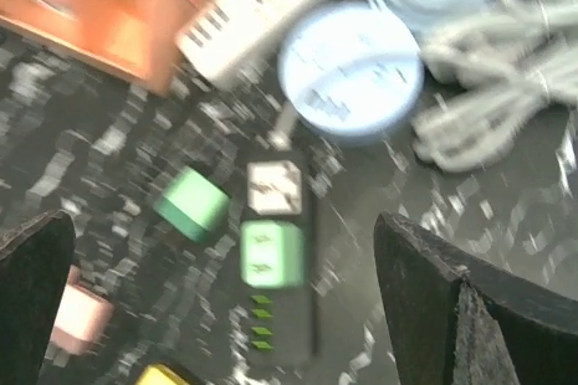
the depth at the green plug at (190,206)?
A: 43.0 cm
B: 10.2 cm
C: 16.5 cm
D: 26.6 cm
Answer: A
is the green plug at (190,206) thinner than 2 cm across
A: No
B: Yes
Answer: A
